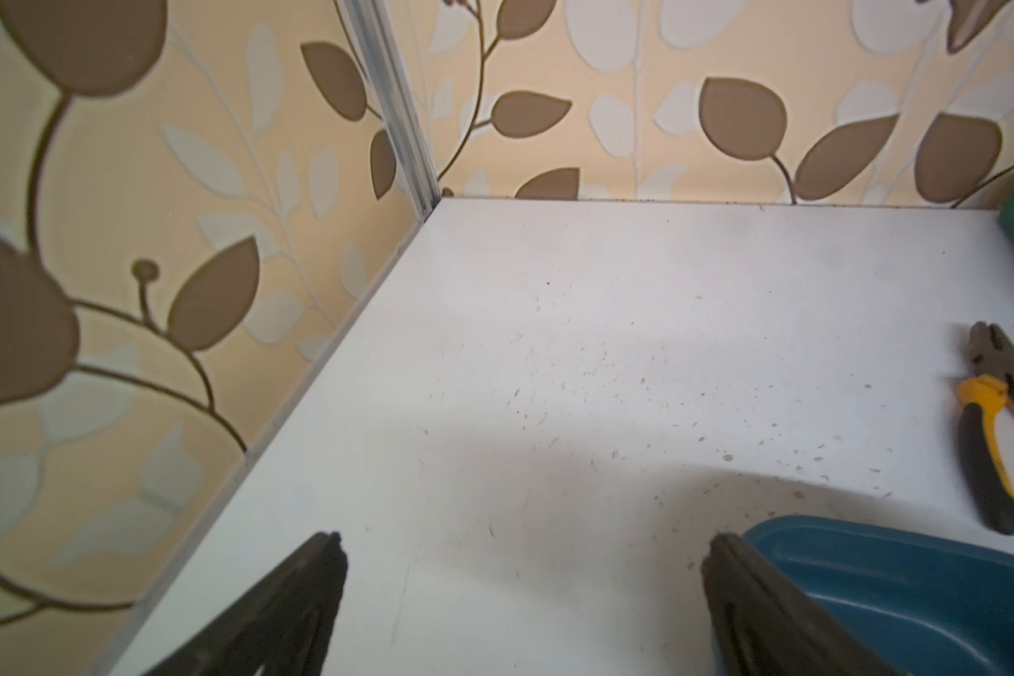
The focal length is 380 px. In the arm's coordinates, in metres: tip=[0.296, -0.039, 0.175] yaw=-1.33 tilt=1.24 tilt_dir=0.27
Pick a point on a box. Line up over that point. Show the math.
Box: pixel (926, 586)
Where the gripper would land: (552, 650)
Error right in the image ≈ 0.193 m
Error up in the image ≈ 0.016 m
Image right, in the arm's axes = (cos(yaw), sin(yaw)) = (cos(-1.33), sin(-1.33)) = (0.238, -0.971)
Image up, in the arm's axes = (-sin(yaw), cos(yaw)) = (0.971, 0.238)
Move = error right · image right + error up · image up = 0.193 · (0.238, -0.971) + 0.016 · (0.971, 0.238) = (0.061, -0.184) m
New position = tip + move = (0.296, -0.039) + (0.061, -0.184) = (0.357, -0.223) m
Length of the move = √(0.061² + (-0.184)²) = 0.194 m
Lined up already (within 0.02 m)? 0.194 ≥ 0.02, so no
